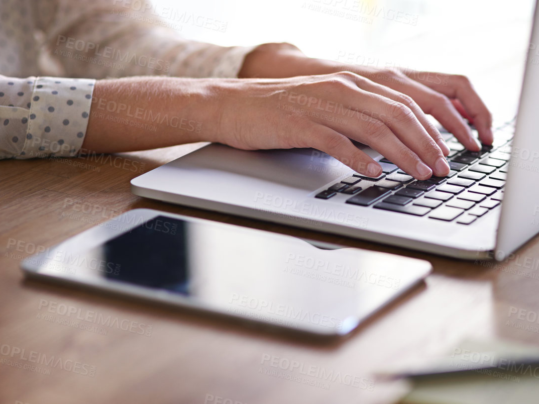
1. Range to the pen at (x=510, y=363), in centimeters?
It's 58.4 cm away.
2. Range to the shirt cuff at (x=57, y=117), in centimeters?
It's 85.1 cm away.
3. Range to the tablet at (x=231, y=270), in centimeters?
It's 65.6 cm away.
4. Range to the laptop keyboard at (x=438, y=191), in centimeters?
It's 77.5 cm away.
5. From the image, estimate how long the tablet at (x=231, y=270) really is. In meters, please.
About 0.226 m.
